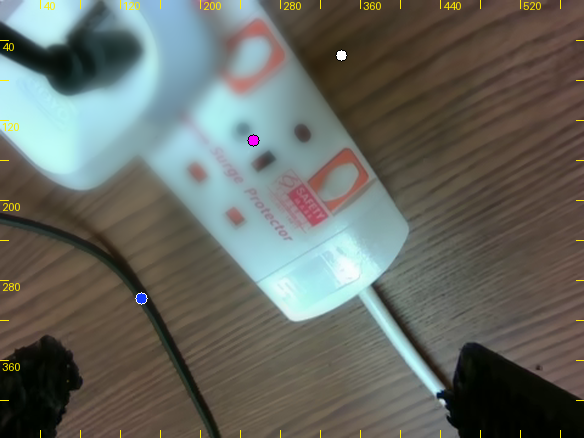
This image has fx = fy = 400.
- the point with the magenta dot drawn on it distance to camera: 138 millimeters
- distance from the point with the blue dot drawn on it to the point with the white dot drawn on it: 147 millimeters
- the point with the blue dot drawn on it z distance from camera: 195 millimeters
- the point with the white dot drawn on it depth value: 151 millimeters
